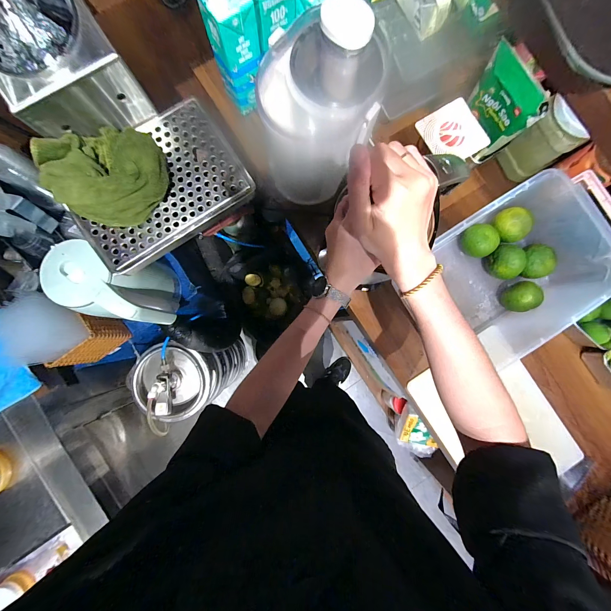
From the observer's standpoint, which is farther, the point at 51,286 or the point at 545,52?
the point at 51,286

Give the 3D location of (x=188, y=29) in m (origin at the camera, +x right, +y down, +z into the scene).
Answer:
(-0.253, -0.598, 0.578)

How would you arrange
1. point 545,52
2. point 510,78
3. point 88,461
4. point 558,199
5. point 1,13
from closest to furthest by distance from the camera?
point 1,13, point 545,52, point 510,78, point 558,199, point 88,461

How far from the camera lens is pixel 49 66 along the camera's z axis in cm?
28.9

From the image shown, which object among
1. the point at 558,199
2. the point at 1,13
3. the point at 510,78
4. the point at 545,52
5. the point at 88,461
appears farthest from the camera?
the point at 88,461

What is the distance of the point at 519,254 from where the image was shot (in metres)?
0.545

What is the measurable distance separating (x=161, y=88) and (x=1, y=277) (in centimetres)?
62.8

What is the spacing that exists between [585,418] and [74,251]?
3.655ft

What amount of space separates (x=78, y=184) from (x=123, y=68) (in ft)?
0.462

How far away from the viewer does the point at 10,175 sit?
52.3 centimetres

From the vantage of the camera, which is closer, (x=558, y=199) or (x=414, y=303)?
(x=414, y=303)

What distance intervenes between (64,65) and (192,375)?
784 mm

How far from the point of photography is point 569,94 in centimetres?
33.0

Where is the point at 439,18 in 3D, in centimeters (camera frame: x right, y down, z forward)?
(22.8, -48.7, 45.3)

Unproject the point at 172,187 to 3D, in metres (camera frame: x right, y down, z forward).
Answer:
(-0.187, -0.167, 0.376)

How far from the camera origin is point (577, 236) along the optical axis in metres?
0.527

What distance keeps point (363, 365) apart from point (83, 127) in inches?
46.07

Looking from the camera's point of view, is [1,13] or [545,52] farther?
[545,52]

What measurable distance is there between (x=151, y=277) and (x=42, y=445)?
0.440 metres

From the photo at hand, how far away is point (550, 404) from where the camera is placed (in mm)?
586

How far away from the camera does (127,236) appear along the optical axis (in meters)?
0.371

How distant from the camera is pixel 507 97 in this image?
48.5 centimetres

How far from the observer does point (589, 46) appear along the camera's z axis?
30.0cm
